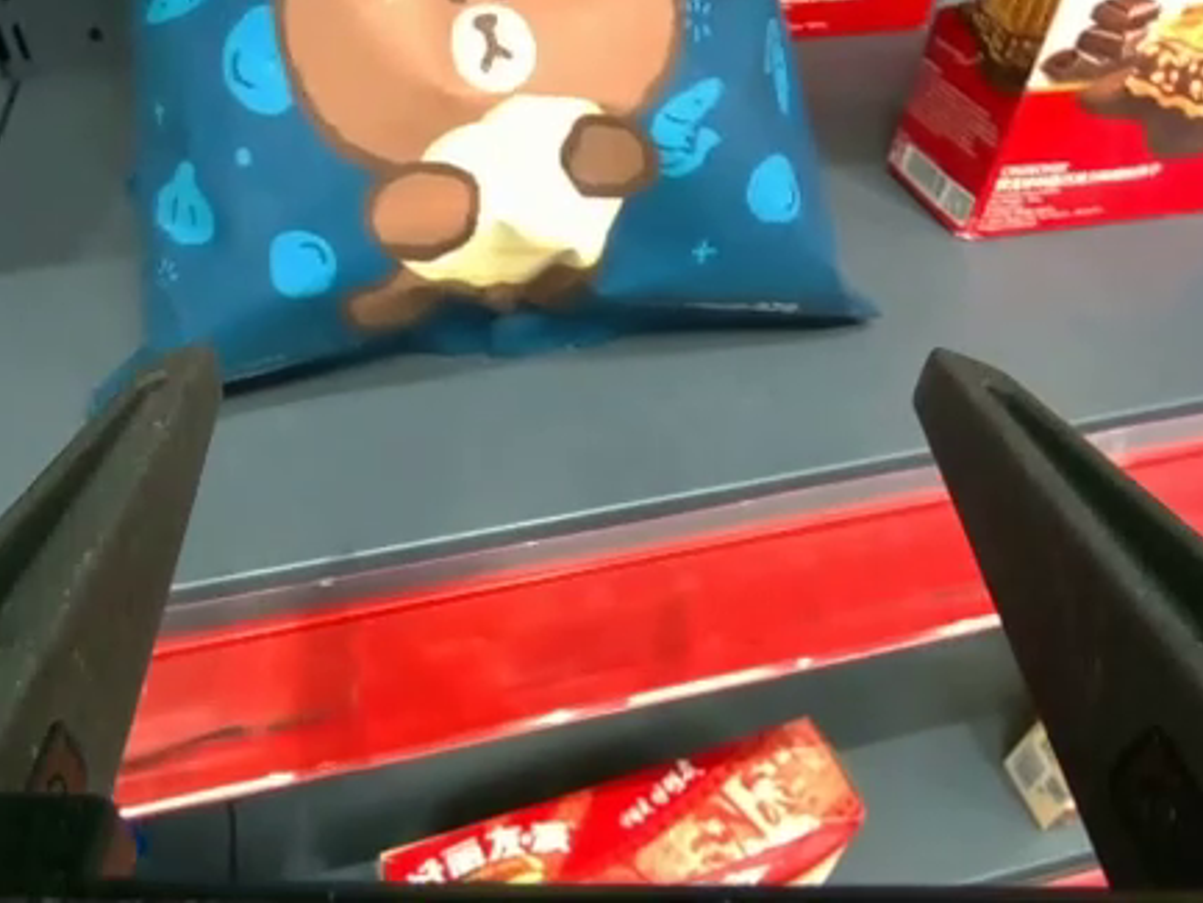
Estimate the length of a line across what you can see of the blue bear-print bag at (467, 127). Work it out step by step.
True size ≈ 16.7 cm
Edge pixels: (141, 143), (804, 111)
Size in pixels = sqrt((804 - 141)^2 + (143 - 111)^2) = 664 px
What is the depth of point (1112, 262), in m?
0.287
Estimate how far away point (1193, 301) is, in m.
0.271
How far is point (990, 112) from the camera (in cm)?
27.7
